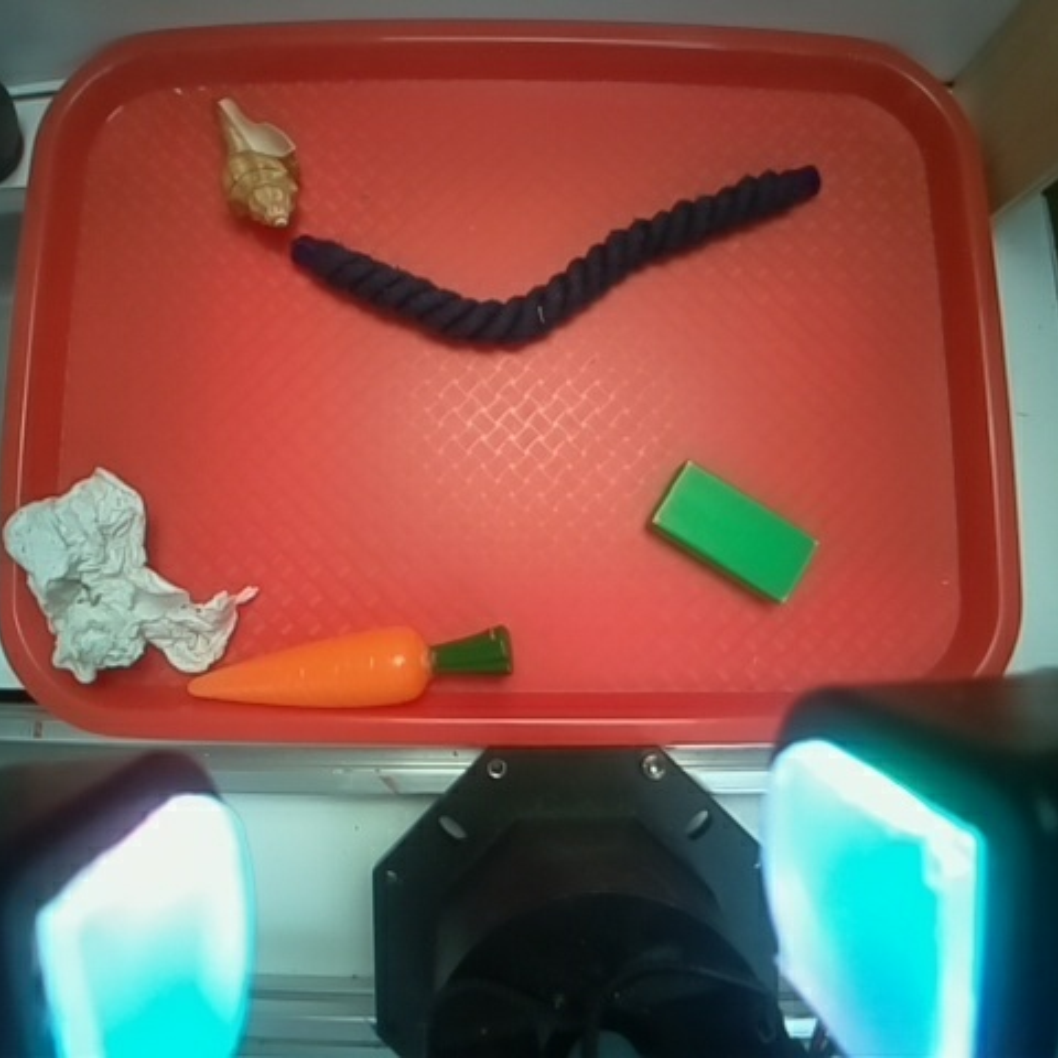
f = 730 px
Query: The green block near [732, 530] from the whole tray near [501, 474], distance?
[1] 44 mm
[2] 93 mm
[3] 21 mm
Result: [2] 93 mm
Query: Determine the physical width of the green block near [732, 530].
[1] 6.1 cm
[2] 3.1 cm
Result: [2] 3.1 cm
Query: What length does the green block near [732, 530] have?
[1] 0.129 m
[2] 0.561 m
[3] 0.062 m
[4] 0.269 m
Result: [3] 0.062 m
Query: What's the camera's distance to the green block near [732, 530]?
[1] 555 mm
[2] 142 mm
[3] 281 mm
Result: [3] 281 mm
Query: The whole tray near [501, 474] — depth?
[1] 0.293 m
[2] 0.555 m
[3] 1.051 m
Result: [1] 0.293 m
